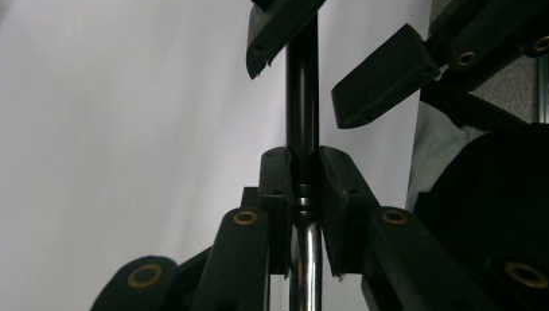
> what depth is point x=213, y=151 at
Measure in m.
Roughly 0.190 m.
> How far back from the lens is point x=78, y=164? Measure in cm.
About 17.6 cm from the camera.
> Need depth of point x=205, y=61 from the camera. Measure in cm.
It's 20.3 cm away.
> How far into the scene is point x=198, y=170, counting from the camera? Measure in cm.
18.6 cm or so.
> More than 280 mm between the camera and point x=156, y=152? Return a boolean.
false
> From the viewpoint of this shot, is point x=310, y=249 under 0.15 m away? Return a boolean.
true
